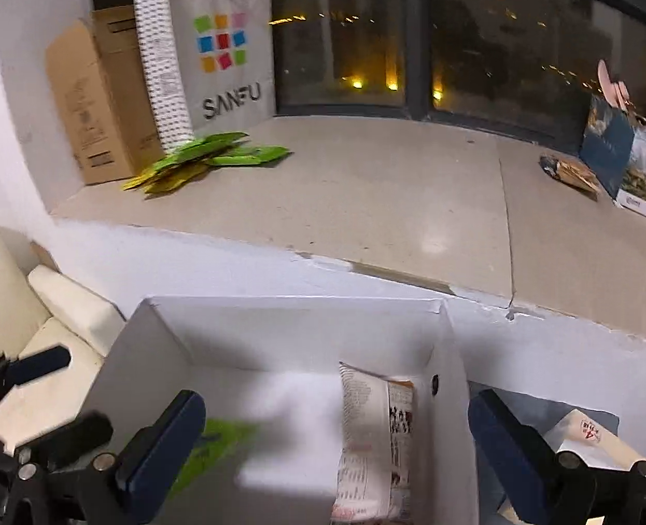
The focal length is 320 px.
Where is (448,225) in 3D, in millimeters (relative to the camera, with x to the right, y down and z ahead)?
(128, -40, 309)

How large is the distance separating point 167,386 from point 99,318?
0.50m

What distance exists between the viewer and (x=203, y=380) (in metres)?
0.33

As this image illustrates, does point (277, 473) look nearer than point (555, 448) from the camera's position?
No

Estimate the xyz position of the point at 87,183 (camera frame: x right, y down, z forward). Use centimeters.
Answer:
(-59.2, -22.0, 62.9)

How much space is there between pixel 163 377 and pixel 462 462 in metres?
0.29

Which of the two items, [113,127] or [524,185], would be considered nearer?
[524,185]

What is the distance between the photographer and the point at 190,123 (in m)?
0.56

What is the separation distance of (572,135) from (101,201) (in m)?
0.99

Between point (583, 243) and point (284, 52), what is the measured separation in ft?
2.57

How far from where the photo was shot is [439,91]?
0.62 meters

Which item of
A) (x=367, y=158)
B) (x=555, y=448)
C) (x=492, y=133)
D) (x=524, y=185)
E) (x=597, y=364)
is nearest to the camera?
(x=555, y=448)

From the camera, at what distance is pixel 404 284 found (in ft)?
0.84

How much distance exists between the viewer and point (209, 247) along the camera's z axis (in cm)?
34.1

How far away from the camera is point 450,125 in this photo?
629mm

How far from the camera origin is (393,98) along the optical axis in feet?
2.22

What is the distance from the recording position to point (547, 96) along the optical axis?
1.623 ft

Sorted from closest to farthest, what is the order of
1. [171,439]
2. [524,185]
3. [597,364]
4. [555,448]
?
[171,439]
[555,448]
[597,364]
[524,185]

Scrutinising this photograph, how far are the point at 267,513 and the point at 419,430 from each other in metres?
0.16

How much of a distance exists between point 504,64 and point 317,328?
2.184ft

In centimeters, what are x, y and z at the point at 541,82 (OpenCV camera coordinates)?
(45.3, -40.5, 48.4)

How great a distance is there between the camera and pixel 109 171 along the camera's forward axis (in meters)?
0.58

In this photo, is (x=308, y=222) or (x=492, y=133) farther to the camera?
(x=492, y=133)
